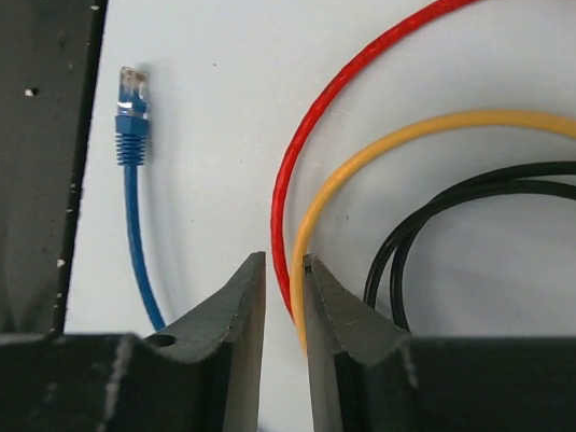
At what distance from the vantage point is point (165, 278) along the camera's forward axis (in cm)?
21.8

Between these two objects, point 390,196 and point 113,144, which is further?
point 113,144

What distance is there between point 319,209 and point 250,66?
0.228ft

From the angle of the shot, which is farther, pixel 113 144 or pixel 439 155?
pixel 113 144

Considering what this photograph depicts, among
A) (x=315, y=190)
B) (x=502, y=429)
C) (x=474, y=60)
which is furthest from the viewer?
(x=315, y=190)

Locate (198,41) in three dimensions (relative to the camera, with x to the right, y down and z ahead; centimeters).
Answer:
(-4.0, -7.8, 18.7)

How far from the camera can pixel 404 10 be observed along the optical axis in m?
0.163

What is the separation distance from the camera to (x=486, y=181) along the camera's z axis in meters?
0.166

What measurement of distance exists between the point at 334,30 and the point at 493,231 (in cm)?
10.6

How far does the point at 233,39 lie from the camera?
18.3 centimetres

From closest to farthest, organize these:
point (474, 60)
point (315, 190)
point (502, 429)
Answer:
1. point (502, 429)
2. point (474, 60)
3. point (315, 190)

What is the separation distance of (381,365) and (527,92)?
157 mm

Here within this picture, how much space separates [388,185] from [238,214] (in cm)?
7.0

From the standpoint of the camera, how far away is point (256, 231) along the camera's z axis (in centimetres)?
20.0

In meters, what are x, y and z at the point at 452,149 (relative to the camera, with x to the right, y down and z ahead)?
(0.067, -0.027, 0.171)

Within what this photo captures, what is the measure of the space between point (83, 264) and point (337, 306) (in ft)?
0.599

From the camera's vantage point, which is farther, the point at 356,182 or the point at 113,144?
the point at 113,144

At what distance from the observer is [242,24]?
0.180 m

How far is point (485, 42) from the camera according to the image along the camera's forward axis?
0.522 ft

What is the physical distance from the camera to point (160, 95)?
197mm

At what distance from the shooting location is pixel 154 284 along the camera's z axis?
0.221 metres

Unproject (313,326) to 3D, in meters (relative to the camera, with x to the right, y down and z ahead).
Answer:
(0.006, 0.025, 0.096)

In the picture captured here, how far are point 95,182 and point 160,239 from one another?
4.5 centimetres
